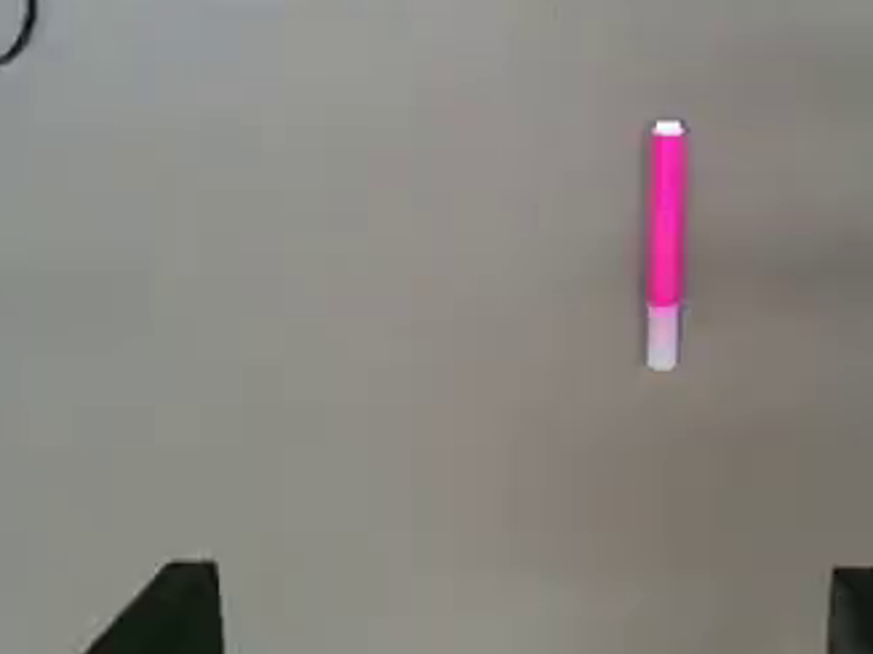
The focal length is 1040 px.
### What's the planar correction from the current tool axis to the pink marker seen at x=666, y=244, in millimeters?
43 mm right; 3 mm up

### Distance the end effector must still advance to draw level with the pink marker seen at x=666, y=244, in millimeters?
about 390 mm

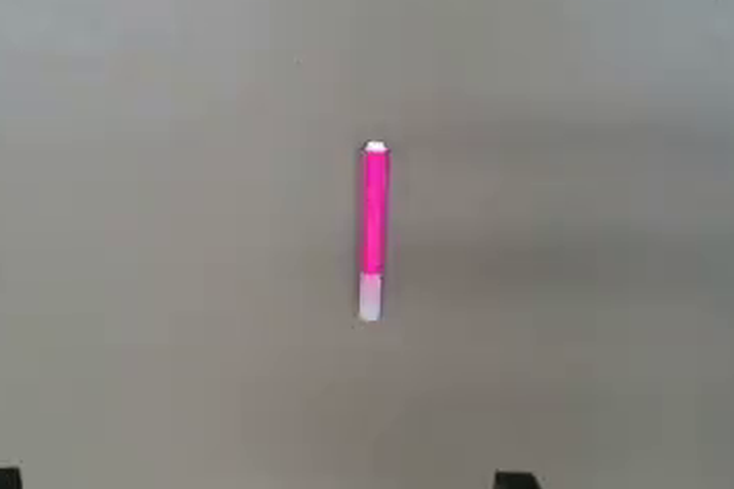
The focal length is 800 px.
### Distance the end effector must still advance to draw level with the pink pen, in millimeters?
about 433 mm

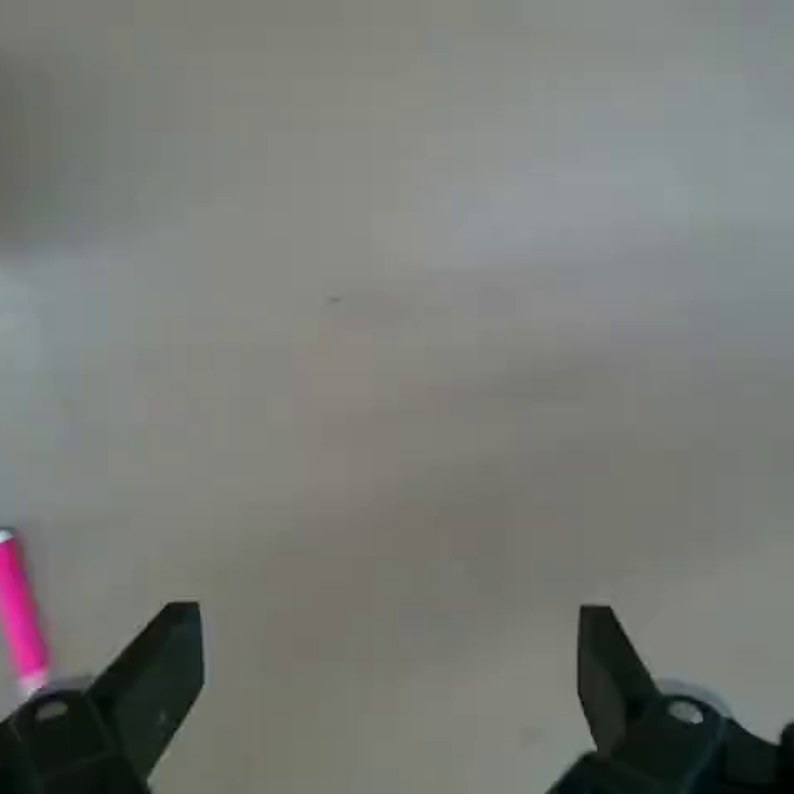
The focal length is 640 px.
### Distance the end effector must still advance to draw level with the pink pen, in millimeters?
about 235 mm

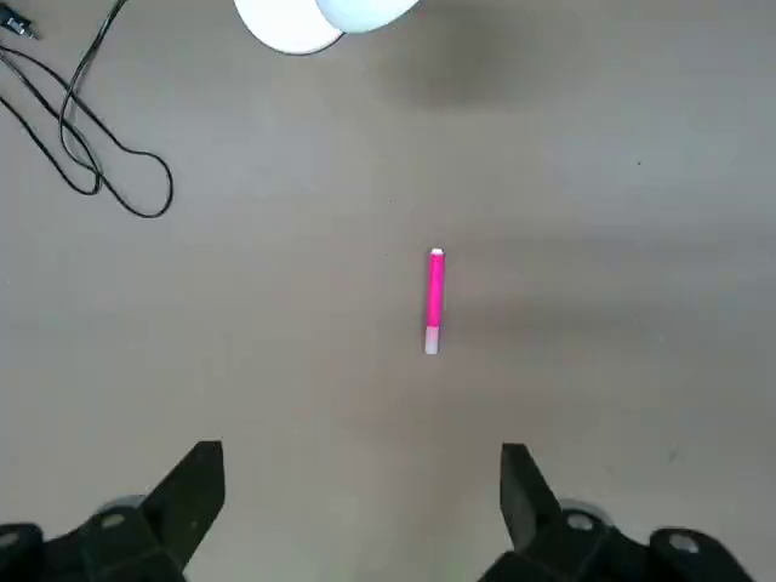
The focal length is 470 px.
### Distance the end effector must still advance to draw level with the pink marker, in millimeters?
about 430 mm

